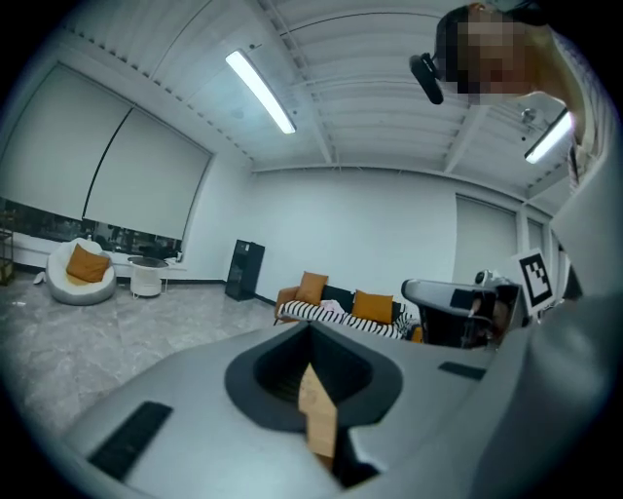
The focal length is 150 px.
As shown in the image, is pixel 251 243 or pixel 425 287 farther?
pixel 251 243

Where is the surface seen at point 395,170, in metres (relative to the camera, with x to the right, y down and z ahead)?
(1.421, -1.326, 2.029)

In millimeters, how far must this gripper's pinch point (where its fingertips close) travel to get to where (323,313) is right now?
1692

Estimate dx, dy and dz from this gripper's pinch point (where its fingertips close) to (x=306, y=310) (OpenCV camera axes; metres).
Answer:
(-0.043, 0.653, 1.553)

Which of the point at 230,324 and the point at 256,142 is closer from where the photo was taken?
the point at 230,324

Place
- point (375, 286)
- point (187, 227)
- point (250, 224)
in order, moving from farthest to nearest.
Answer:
point (250, 224)
point (187, 227)
point (375, 286)

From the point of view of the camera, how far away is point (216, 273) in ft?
8.996

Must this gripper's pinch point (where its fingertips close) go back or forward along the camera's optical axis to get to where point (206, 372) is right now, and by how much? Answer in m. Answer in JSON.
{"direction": "back", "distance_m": 0.058}

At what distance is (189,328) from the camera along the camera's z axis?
3.723ft

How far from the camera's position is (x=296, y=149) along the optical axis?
230.5cm

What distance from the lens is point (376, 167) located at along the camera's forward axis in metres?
2.005

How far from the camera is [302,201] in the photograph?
8.316 ft

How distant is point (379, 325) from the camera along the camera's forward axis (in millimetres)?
1523

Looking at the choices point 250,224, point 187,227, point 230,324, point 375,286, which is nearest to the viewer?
point 230,324

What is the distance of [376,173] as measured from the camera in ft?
7.021

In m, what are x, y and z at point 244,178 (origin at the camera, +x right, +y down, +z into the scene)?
(-1.417, -1.589, 2.902)

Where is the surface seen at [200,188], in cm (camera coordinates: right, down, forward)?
(-198.1, -113.2, 219.4)

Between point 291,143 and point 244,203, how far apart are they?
160.5 cm

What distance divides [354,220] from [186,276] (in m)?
3.041

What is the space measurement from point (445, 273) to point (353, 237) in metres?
1.432

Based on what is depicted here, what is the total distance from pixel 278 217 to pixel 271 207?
0.317 metres

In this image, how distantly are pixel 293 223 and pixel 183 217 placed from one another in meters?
1.999

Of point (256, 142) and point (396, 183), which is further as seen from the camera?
point (256, 142)

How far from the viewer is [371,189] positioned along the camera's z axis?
213.7 cm

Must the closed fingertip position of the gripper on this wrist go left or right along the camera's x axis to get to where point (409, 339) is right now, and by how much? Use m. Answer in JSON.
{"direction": "right", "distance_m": 1.018}

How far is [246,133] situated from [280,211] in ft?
5.056

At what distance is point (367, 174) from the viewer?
218.8 centimetres
